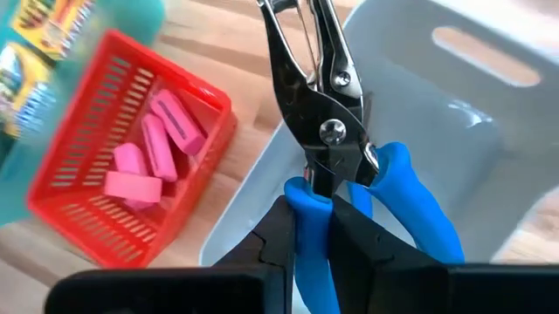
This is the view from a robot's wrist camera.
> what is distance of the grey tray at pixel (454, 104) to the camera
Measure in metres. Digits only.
0.199
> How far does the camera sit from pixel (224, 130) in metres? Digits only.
0.198
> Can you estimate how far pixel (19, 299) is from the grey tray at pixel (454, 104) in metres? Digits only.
0.450
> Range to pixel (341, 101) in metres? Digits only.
0.085
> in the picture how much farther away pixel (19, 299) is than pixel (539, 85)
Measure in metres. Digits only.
0.116
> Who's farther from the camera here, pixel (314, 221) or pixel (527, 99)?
pixel (527, 99)
